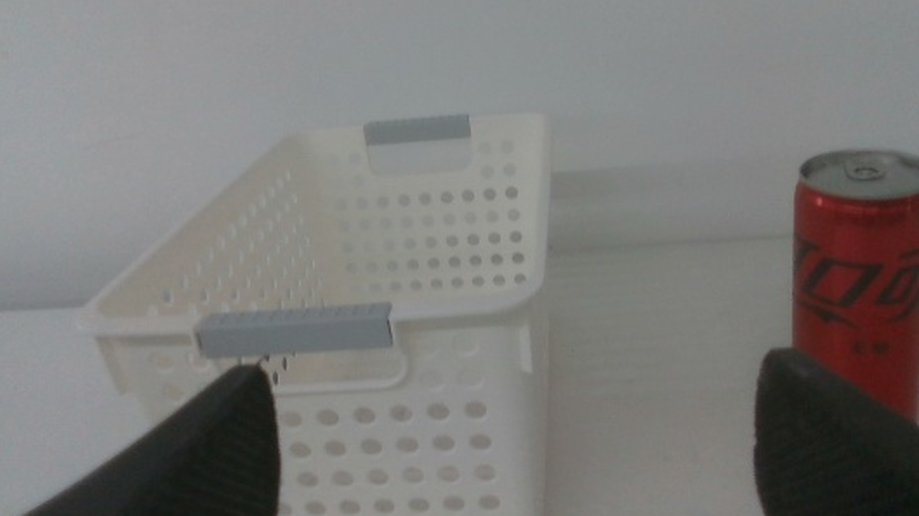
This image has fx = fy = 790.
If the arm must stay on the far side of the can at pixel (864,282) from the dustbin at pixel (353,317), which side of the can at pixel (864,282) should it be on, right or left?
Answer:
right
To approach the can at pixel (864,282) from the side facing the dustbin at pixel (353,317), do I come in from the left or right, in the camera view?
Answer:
left
